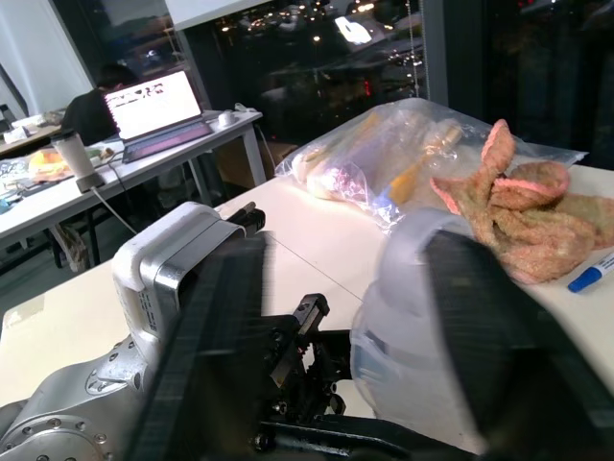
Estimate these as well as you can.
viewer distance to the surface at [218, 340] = 6.4 cm
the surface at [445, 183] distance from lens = 53.0 cm
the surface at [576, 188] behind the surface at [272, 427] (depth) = 36.7 cm
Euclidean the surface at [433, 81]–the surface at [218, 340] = 114.9 cm
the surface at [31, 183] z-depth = 135.0 cm
